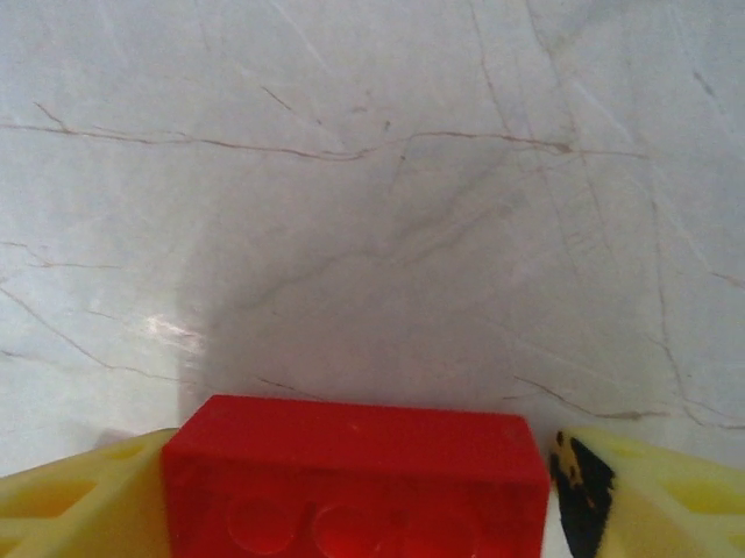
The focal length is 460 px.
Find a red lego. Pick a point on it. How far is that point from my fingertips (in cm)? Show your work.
Where the fingertips would meet: at (374, 452), depth: about 9.3 cm
Red lego: at (270, 477), depth: about 7.7 cm
Forward = object depth - fingertip depth = 7.7 - 9.3 = -1.6 cm
Right of the fingertips: about -1.8 cm
Down from the fingertips: about -0.2 cm
Distance = sqrt(forward^2 + right^2 + down^2) = sqrt((-1.6)^2 + (-1.8)^2 + (-0.2)^2) = 2.4 cm
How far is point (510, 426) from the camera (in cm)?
8.7
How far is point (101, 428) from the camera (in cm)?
10.7
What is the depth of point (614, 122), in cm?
7.7
